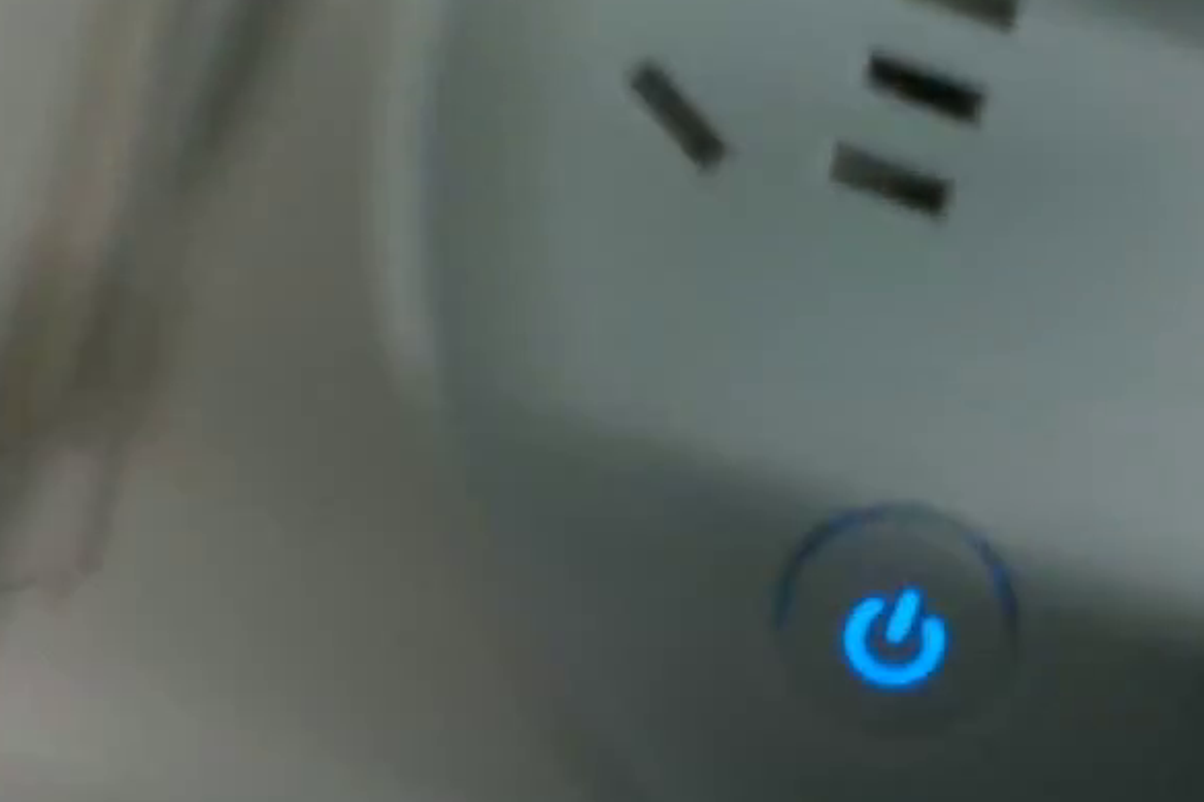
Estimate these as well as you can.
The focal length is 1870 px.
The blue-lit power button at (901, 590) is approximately 0.6 inches in width.
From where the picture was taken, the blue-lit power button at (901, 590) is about 4.9 inches away.
